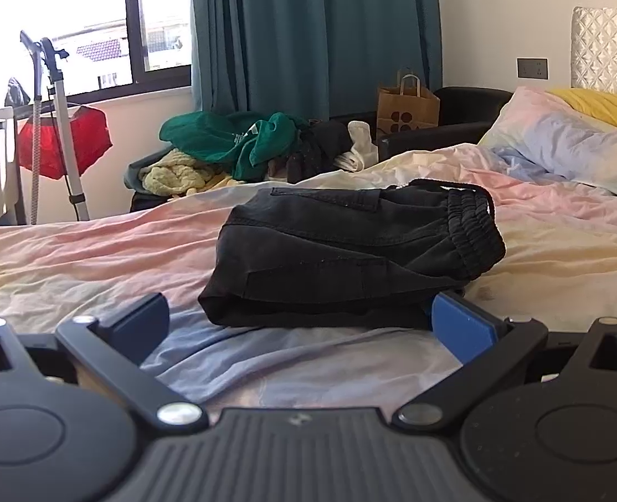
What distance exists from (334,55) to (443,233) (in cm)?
167.0

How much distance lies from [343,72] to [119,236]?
1545mm

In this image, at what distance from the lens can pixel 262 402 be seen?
13.25 inches

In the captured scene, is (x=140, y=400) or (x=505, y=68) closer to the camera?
(x=140, y=400)

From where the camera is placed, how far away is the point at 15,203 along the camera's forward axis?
1.26m

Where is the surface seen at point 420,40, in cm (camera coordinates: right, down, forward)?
(60.4, -110.0, 193.6)

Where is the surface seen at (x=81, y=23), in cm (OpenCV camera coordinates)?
(-114.5, -109.9, 160.0)

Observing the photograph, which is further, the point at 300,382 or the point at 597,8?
the point at 597,8

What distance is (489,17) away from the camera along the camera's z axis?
1560 millimetres

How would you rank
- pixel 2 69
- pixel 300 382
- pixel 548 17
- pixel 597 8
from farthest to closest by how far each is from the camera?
pixel 2 69 → pixel 548 17 → pixel 597 8 → pixel 300 382

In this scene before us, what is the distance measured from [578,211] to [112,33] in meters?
2.04

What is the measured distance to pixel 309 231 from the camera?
0.48 meters

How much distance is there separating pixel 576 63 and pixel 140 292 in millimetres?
1448

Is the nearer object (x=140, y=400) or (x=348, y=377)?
(x=140, y=400)

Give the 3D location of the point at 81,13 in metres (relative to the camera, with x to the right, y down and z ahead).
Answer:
(-1.144, -1.149, 1.579)

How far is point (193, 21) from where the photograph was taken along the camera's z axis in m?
1.54

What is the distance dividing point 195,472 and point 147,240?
66.9cm

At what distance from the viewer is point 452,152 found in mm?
942

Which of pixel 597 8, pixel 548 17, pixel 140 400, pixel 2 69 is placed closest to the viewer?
pixel 140 400

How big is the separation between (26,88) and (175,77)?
0.84 meters

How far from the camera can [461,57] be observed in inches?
73.03

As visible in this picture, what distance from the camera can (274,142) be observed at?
4.794ft

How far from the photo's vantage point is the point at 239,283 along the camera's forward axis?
1.451 ft
